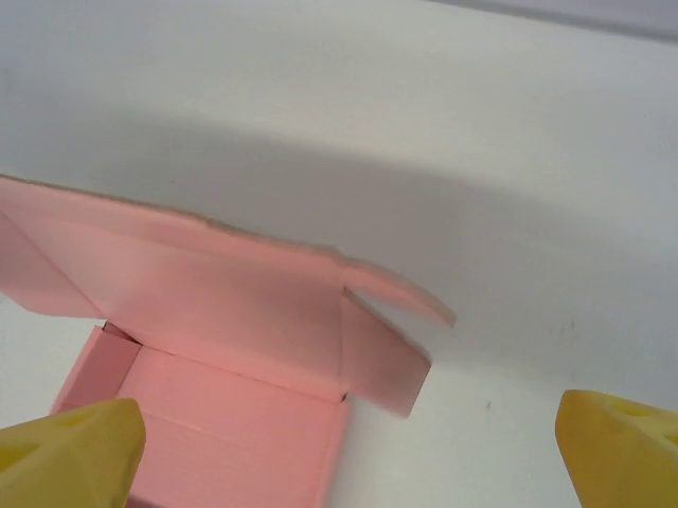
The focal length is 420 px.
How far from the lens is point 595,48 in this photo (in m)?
0.338

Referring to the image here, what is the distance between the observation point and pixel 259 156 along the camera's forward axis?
0.324m

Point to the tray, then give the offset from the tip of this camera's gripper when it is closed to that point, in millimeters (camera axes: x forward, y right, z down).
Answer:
(212, 423), offset (154, -79, 67)

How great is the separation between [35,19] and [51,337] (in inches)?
13.68

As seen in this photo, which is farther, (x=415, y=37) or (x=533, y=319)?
(x=415, y=37)

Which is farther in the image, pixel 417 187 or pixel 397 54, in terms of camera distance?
pixel 397 54

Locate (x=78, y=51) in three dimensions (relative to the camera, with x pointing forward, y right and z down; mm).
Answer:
(394, -252, -195)

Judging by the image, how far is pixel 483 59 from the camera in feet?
1.127

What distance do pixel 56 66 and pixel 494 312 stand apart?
44.3cm

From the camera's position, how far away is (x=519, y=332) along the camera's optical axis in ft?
0.832

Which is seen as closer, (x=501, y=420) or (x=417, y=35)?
(x=501, y=420)

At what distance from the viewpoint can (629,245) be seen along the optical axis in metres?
0.270

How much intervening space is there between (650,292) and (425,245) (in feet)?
0.467

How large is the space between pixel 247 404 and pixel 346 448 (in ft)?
0.213

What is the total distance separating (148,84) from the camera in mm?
368

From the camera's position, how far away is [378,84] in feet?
1.126

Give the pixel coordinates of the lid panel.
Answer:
[212, 286]

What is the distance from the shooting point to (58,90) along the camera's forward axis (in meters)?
0.375

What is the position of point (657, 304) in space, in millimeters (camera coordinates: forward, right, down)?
(253, 195, 31)
